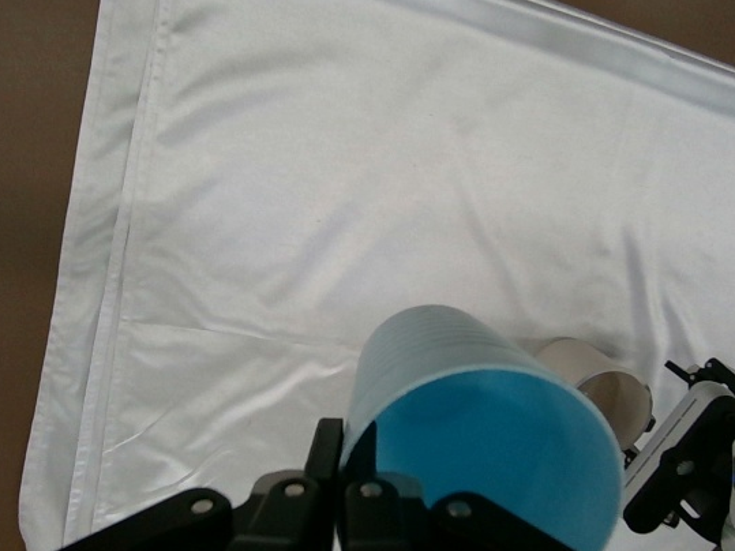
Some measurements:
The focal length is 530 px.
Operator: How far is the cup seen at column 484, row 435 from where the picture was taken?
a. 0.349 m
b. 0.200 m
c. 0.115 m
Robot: b.
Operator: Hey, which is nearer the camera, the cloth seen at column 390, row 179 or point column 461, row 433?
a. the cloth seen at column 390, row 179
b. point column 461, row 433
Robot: b.
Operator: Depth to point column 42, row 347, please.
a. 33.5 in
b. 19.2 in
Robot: b.
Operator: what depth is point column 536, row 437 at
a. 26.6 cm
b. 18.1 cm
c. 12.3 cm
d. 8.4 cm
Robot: b.
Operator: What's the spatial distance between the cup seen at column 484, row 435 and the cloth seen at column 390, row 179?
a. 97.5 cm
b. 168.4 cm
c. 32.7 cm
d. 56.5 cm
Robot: c.
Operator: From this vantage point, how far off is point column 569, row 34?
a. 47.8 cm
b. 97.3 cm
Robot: a.
